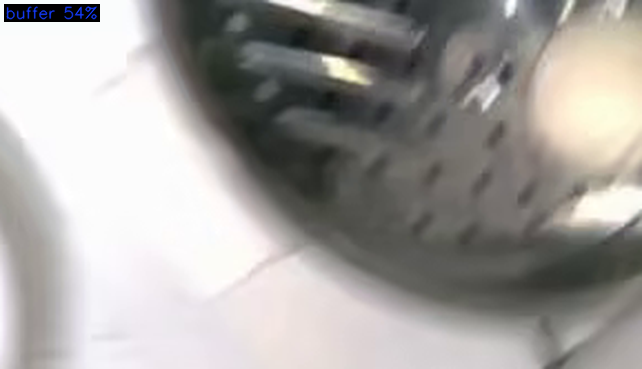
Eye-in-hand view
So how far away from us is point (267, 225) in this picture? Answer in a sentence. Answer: Along the camera's viewing axis, point (267, 225) is 47.3 cm out.
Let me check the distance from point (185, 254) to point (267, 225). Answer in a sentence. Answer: The actual distance between point (185, 254) and point (267, 225) is close to 5.2 cm.
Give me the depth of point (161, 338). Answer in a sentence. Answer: The distance between the lens and point (161, 338) is 47.3 cm.
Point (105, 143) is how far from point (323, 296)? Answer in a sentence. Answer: The real-world distance between point (323, 296) and point (105, 143) is approximately 16.1 cm.
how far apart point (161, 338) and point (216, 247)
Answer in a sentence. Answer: Point (161, 338) and point (216, 247) are 6.7 cm apart.
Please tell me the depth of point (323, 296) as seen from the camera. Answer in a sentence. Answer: The distance from the camera to point (323, 296) comes out to 48.5 cm.
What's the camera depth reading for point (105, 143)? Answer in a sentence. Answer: The distance from the camera to point (105, 143) comes out to 45.4 cm.
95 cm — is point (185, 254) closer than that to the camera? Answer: yes
